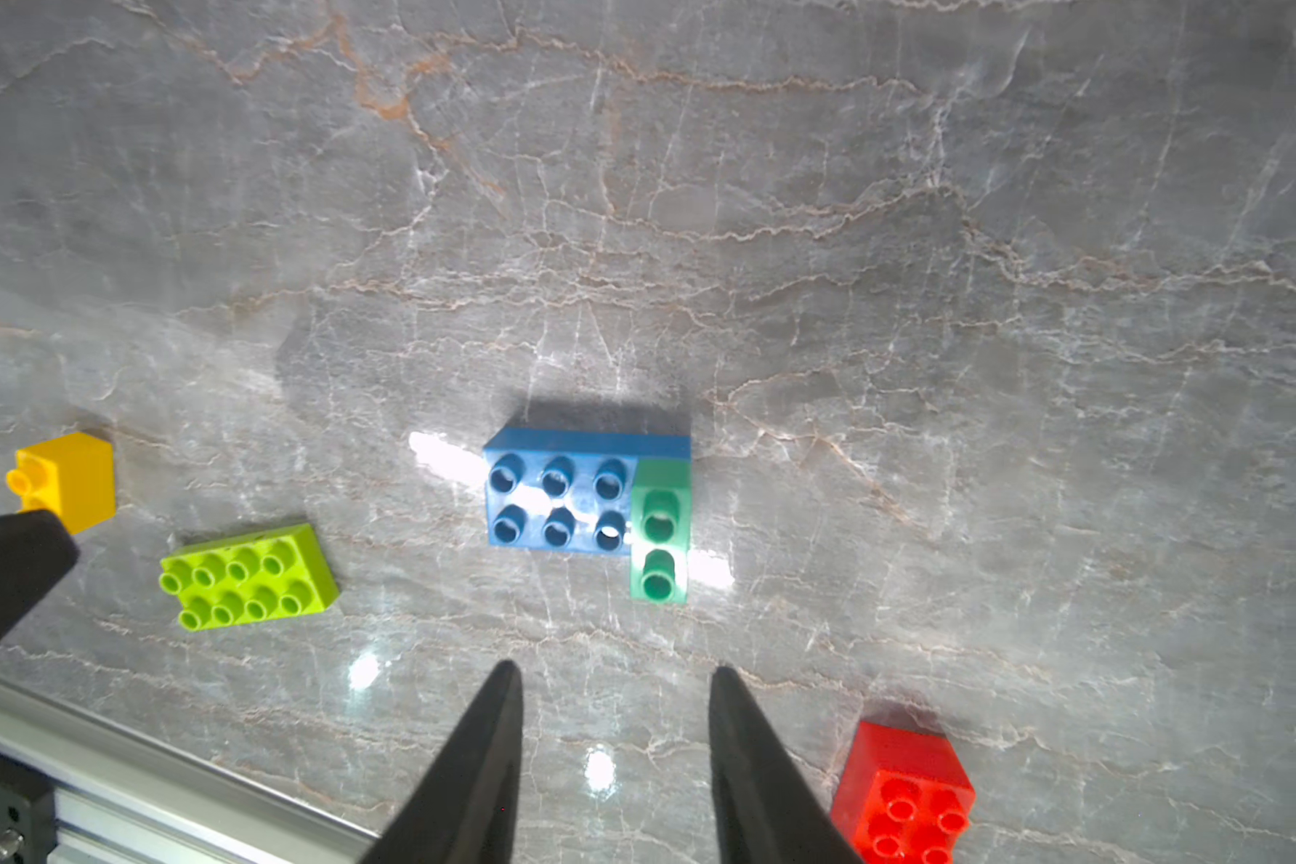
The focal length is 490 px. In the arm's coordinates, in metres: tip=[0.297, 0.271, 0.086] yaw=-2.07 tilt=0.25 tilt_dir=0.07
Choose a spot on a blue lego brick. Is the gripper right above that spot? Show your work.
Blue lego brick: pixel (557, 495)
Going straight down, the gripper lands at: (632, 583)
Gap right in the image ≈ -0.024 m
Gap up in the image ≈ 0.015 m
Image right, in the arm's axes = (cos(yaw), sin(yaw)) = (cos(-2.07), sin(-2.07)) = (-0.479, -0.878)
Image up, in the arm's axes = (-sin(yaw), cos(yaw)) = (0.878, -0.479)
Move = gap right × image right + gap up × image up = -0.024 × (-0.479, -0.878) + 0.015 × (0.878, -0.479) = (0.025, 0.014) m
New position = tip + move = (0.297, 0.271) + (0.025, 0.014) = (0.322, 0.285) m
Distance to move = √(0.025² + 0.014²) = 0.029 m
Lined up (within 0.02 m)? 0.029 ≥ 0.02, so no
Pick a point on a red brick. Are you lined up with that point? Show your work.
Red brick: pixel (902, 793)
Going straight down, the gripper lands at: (632, 583)
Gap right in the image ≈ 0.087 m
Gap up in the image ≈ -0.081 m
Image right, in the arm's axes = (cos(yaw), sin(yaw)) = (cos(-2.07), sin(-2.07)) = (-0.479, -0.878)
Image up, in the arm's axes = (-sin(yaw), cos(yaw)) = (0.878, -0.479)
Move = gap right × image right + gap up × image up = 0.087 × (-0.479, -0.878) + (-0.081) × (0.878, -0.479) = (-0.113, -0.038) m
New position = tip + move = (0.297, 0.271) + (-0.113, -0.038) = (0.184, 0.233) m
Distance to move = √((-0.113)² + (-0.038)²) = 0.119 m
Lined up (within 0.02 m)? 0.119 ≥ 0.02, so no
